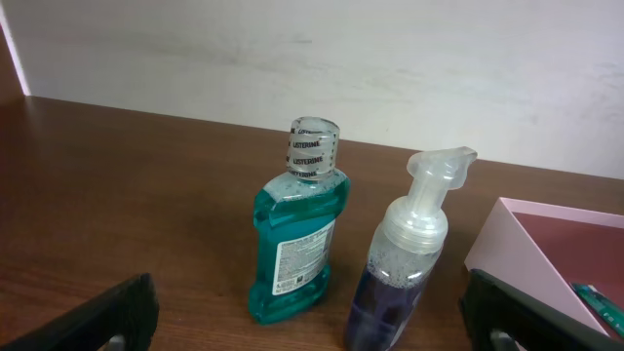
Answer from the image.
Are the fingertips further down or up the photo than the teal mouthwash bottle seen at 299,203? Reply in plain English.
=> In the photo, the fingertips appear further down.
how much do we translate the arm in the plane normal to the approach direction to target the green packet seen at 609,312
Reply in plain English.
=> The offset is 29.8 cm right and 18.9 cm down.
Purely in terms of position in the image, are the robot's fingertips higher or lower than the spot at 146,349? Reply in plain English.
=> The robot's fingertips are higher in the image.
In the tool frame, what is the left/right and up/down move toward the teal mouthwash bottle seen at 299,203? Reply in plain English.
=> The sideways and vertical offset from the gripper's axis to the teal mouthwash bottle seen at 299,203 is 0.8 cm left and 3.4 cm down.
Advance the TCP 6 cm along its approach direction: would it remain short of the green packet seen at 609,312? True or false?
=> true
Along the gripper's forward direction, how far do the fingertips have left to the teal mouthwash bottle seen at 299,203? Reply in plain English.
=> 10.5 cm or so.
